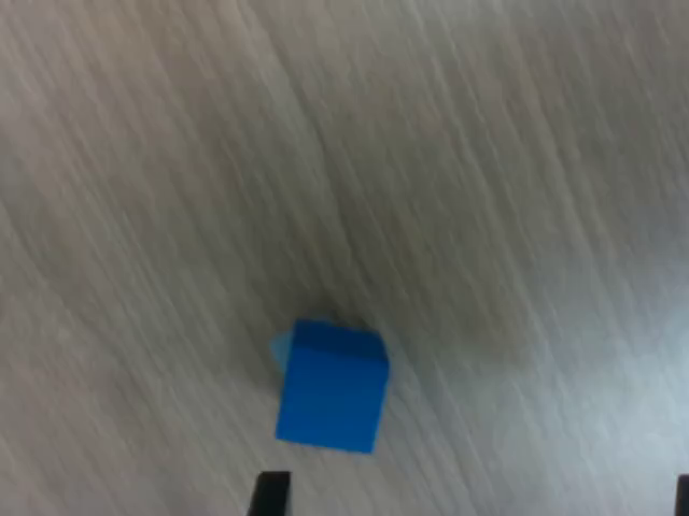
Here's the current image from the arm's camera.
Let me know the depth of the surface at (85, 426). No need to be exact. 19 cm.
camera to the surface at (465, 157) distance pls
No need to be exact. 18 cm.
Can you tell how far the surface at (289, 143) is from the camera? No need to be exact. 18 cm.
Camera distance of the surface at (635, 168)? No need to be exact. 18 cm.
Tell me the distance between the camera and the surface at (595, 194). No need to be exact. 18 cm.
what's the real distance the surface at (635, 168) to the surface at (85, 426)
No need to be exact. 17 cm.
